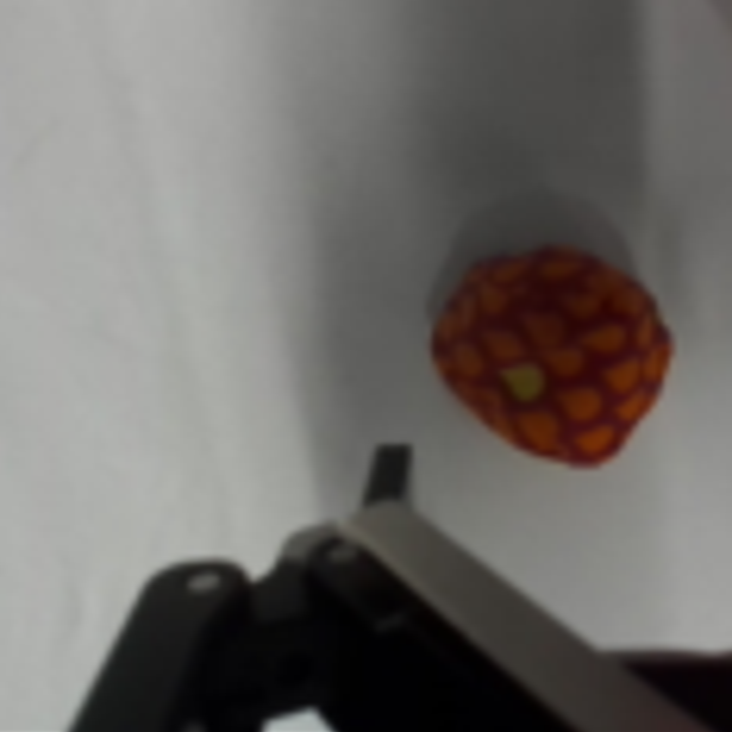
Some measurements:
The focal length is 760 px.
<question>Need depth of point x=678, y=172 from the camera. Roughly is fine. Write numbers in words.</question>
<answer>Twenty-three centimetres</answer>
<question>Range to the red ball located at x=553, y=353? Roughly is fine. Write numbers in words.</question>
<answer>Twenty-one centimetres</answer>
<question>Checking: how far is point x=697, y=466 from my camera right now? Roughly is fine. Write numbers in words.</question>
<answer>Twenty-six centimetres</answer>
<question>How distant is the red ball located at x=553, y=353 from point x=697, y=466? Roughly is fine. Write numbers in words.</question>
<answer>Nine centimetres</answer>
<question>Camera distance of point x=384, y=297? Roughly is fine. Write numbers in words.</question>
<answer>Twenty-five centimetres</answer>
